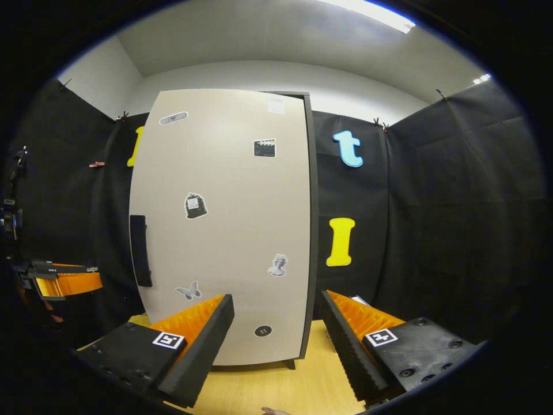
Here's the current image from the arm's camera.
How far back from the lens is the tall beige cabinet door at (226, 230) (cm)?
30.3
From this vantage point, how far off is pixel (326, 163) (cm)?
90.6
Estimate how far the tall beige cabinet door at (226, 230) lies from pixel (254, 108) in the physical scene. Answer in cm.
28.4
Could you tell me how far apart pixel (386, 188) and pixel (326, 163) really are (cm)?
40.1
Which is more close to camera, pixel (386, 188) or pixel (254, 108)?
pixel (254, 108)
